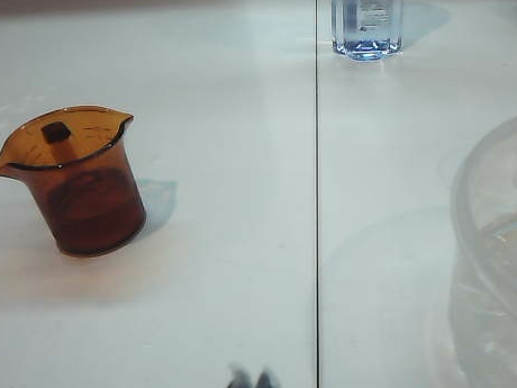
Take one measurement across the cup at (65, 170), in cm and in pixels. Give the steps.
Real size ≈ 8.0 cm
Edge pixels: (57, 109), (77, 257)
Size in the image = √((77 − 57)² + (257 − 109)²) = 149 px
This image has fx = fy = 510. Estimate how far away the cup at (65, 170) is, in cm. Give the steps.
Distance from the camera = focal length × real size / size in the image = 510 × 8.0 / 149 = 27.4 cm
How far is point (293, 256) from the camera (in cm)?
26.9
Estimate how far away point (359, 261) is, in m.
0.26
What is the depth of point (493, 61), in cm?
42.7
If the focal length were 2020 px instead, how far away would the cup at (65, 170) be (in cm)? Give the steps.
Distance from the camera = focal length × real size / size in the image = 2020 × 8.0 / 149 = 108.5 cm
